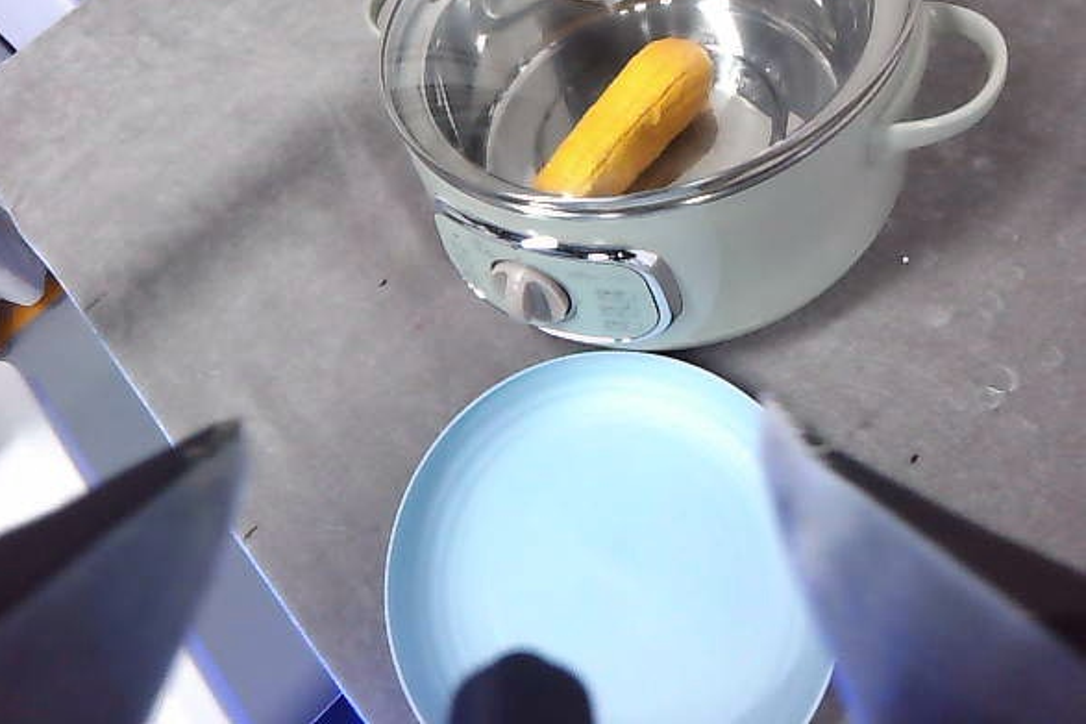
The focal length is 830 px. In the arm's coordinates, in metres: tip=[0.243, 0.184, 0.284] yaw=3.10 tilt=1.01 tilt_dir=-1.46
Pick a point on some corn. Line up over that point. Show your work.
Corn: at (626, 117)
Going straight down, the gripper lands at: (650, 709)
Offset right in the image ≈ 0.019 m (measured parallel to the ground, though from here the point appears left of the landing spot)
Offset up in the image ≈ 0.243 m
Image right, in the arm's axes = (cos(yaw), sin(yaw)) = (cos(3.10), sin(3.10)) = (-0.999, 0.042)
Image up, in the arm's axes = (-sin(yaw), cos(yaw)) = (-0.042, -0.999)
Move = offset right * image right + offset up * image up = 0.019 * (-0.999, 0.042) + 0.243 * (-0.042, -0.999) = (-0.029, -0.242) m
New position = tip + move = (0.243, 0.184) + (-0.029, -0.242) = (0.214, -0.058) m
Distance to move = sqrt((-0.029)^2 + (-0.242)^2) = 0.244 m
Lined up before the move (within 0.02 m)? 0.244 >= 0.02, so no
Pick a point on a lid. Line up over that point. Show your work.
Lid: at (654, 21)
Going straight down, the gripper lands at: (650, 709)
Offset right in the image ≈ 0.039 m
Offset up in the image ≈ 0.337 m
Image right, in the arm's axes = (cos(yaw), sin(yaw)) = (cos(3.10), sin(3.10)) = (-0.999, 0.042)
Image up, in the arm's axes = (-sin(yaw), cos(yaw)) = (-0.042, -0.999)
Move = offset right * image right + offset up * image up = 0.039 * (-0.999, 0.042) + 0.337 * (-0.042, -0.999) = (-0.053, -0.335) m
New position = tip + move = (0.243, 0.184) + (-0.053, -0.335) = (0.190, -0.151) m
Distance to move = sqrt((-0.053)^2 + (-0.335)^2) = 0.339 m
Lined up before the move (within 0.02 m)? 0.339 >= 0.02, so no
